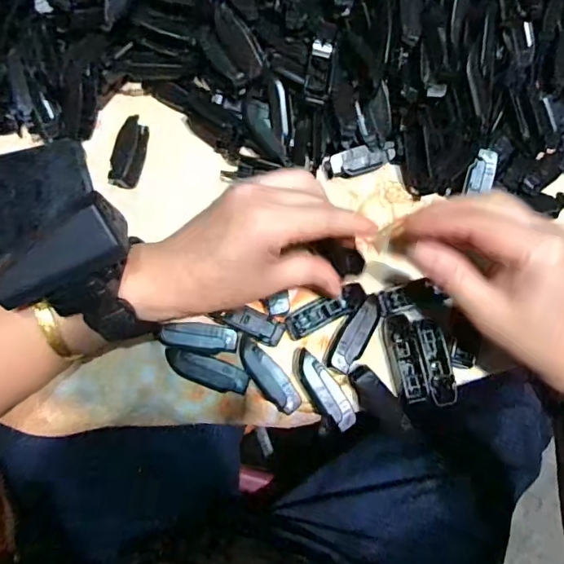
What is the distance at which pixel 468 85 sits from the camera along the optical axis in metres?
0.331

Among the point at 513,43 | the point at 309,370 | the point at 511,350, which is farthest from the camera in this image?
the point at 513,43

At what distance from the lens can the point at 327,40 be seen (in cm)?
34.2

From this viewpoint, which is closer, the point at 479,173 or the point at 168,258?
the point at 168,258

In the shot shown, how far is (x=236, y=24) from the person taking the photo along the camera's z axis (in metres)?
0.329

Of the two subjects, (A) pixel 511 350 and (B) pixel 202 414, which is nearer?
(A) pixel 511 350

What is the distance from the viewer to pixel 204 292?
28.4 cm

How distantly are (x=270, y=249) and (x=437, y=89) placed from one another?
0.163 metres

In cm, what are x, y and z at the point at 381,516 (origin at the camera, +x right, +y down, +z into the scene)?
(10.7, 25.0, 53.9)

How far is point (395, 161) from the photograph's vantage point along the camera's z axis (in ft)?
1.188

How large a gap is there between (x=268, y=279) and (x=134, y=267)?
76mm

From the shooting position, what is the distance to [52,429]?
1.103ft

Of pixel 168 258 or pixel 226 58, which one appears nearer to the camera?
pixel 168 258

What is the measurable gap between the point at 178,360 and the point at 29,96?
0.658 feet

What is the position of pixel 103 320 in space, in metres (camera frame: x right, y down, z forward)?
(-0.099, 0.021, 0.280)

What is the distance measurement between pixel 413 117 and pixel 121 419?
0.281m

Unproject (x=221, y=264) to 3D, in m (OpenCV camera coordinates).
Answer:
(-0.033, -0.010, 0.275)

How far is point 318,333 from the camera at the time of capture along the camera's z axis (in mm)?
339

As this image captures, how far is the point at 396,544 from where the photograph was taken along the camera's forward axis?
20.90 inches

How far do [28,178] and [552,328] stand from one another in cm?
33.6

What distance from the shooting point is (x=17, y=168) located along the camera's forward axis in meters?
0.347

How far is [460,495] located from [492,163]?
1.226 ft

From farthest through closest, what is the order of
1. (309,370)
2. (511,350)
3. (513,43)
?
(513,43) → (309,370) → (511,350)
